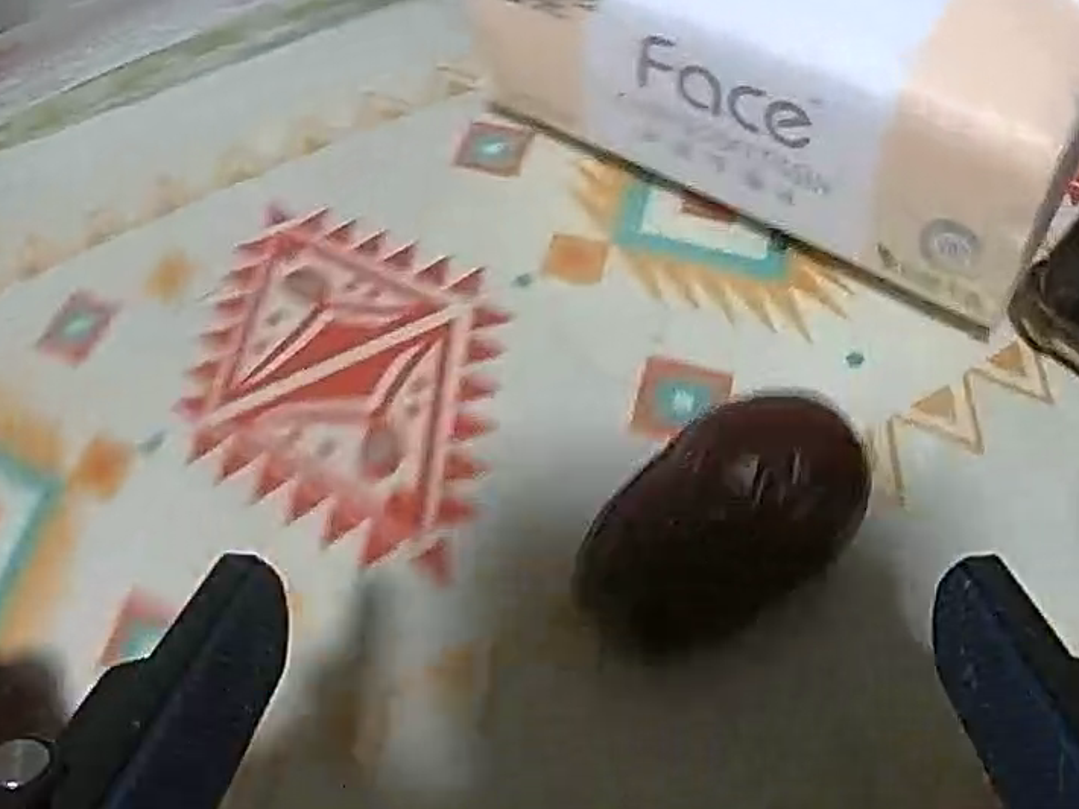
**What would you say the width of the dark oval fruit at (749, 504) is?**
1.2 inches

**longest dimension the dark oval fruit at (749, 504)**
1.9 inches

